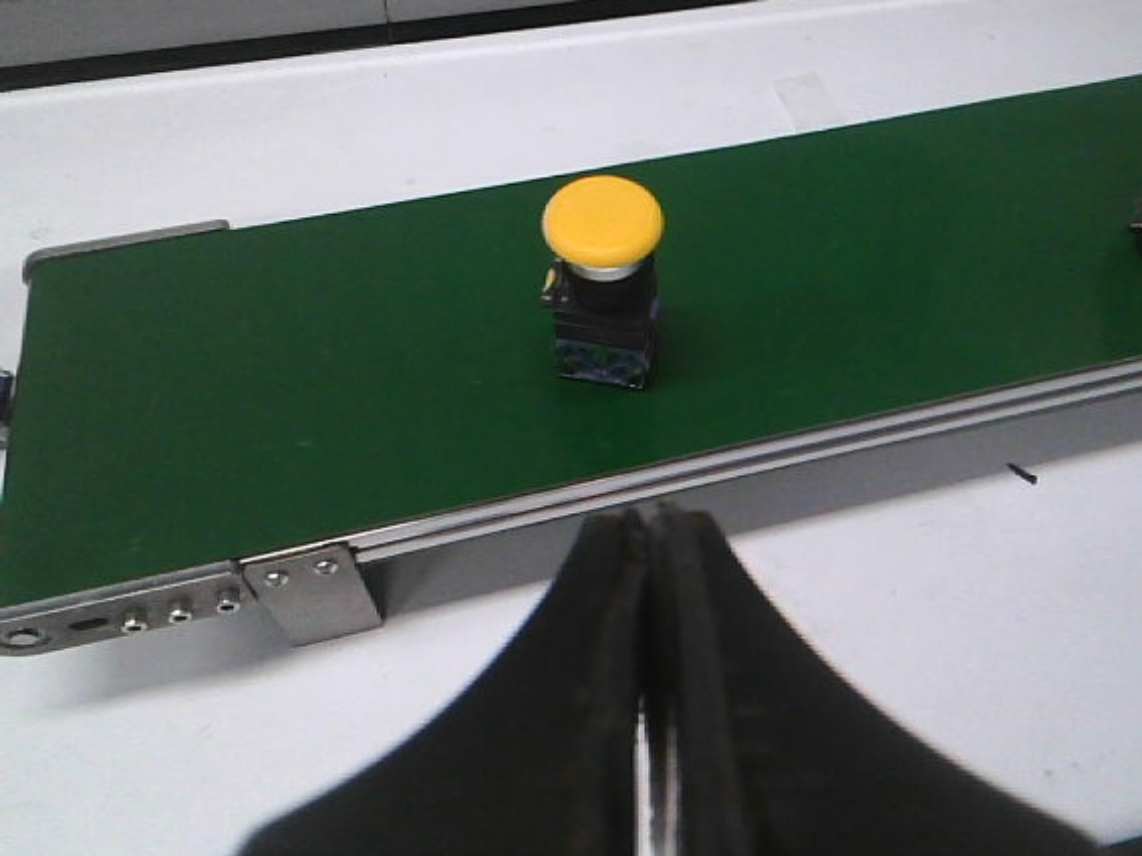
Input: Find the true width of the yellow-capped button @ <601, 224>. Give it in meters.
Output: 0.037
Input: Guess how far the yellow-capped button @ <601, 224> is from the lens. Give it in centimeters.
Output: 30.6
